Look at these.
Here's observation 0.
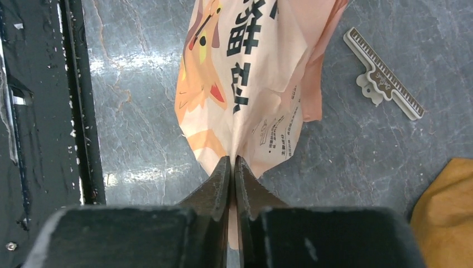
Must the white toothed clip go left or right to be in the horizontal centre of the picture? left
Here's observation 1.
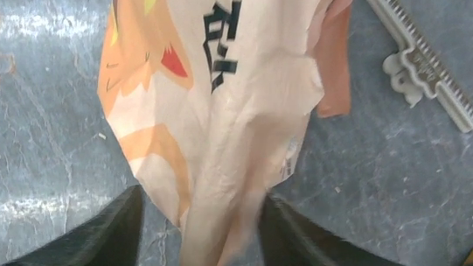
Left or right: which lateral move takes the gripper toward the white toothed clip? right
